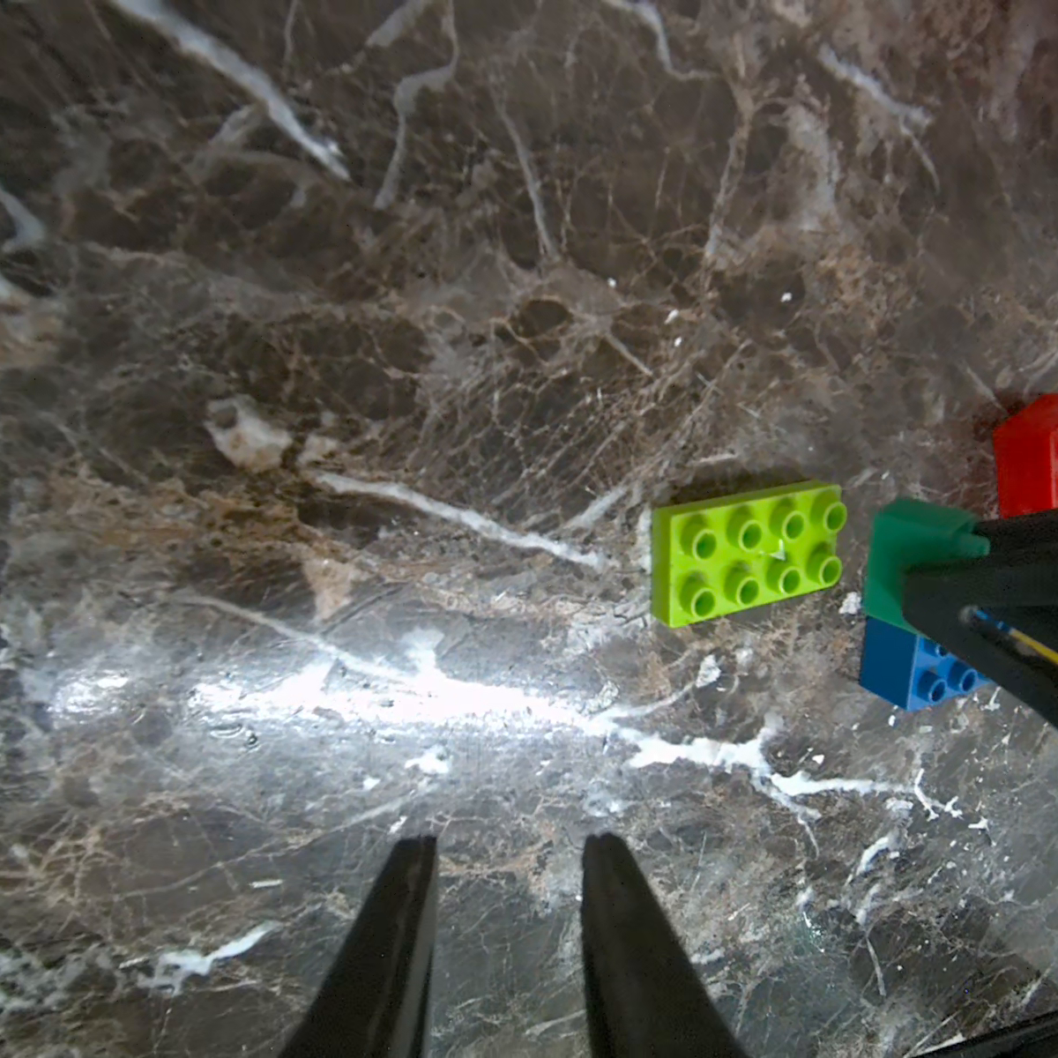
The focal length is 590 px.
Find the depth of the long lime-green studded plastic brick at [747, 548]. 7 inches
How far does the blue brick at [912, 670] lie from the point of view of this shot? 8 inches
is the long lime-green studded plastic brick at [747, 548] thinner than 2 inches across Yes
